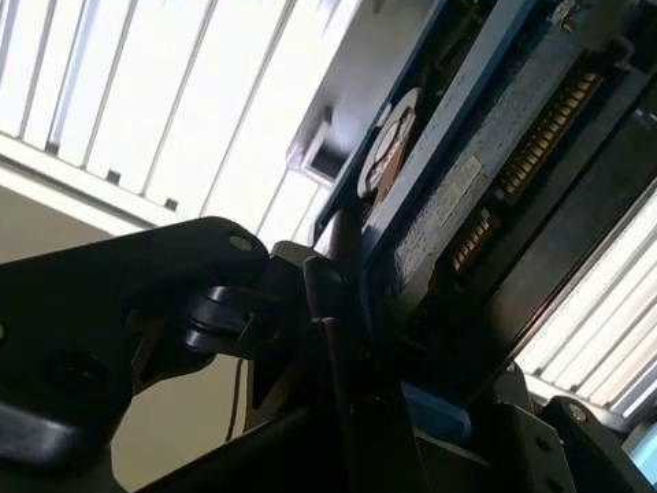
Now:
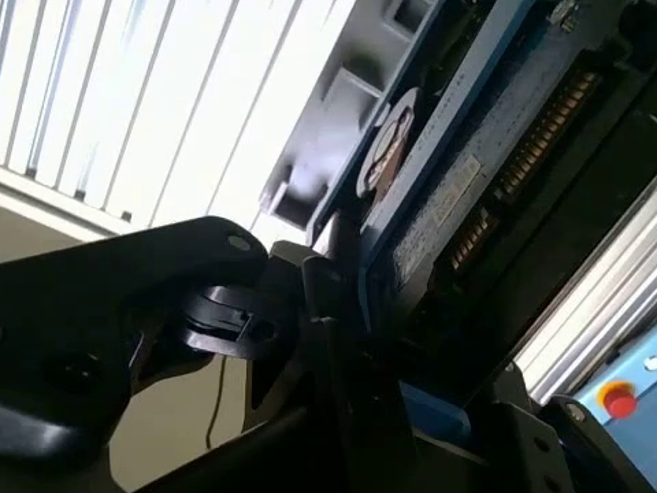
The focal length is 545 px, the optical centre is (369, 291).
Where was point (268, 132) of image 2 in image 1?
[300, 63]
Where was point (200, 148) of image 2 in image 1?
[210, 86]
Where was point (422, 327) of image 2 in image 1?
moved
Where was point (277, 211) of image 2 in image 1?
[312, 165]
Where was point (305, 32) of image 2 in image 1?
out of view
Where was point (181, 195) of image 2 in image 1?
[185, 150]
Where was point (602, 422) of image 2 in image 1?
out of view
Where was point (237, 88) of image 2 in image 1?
[260, 1]
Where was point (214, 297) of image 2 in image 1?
moved
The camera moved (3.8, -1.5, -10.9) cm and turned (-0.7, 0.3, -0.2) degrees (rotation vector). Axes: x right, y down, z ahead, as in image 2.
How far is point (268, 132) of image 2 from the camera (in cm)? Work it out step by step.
Same point in image 1: (300, 63)
Lens distortion: small
With the camera's turn undone = (300, 63) rotated by (0.7, -0.3, 0.2) degrees = (298, 55)
Parallax in y = 55 - 132 = -77 px
Pixels from centre = 55 - 291 = -236 px
Depth = (focal length * move down - pixels from centre * move ahead) / parallax = (545 * (-1.5) - (-236) * (-10.9)) / (-77) = (-817.5 - 2572.4) / (-77) = -3389.9 / (-77) = 44.0 cm
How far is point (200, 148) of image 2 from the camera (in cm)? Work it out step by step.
Same point in image 1: (210, 86)
Lens distortion: small
With the camera's turn undone = (210, 86) rotated by (0.7, -0.3, 0.2) degrees = (207, 77)
Parallax in y = 77 - 148 = -71 px
Pixels from centre = 77 - 291 = -214 px
Depth = (focal length * move down - pixels from centre * move ahead) / parallax = (545 * (-1.5) - (-214) * (-10.9)) / (-71) = (-817.5 - 2332.6) / (-71) = -3150.1 / (-71) = 44.4 cm
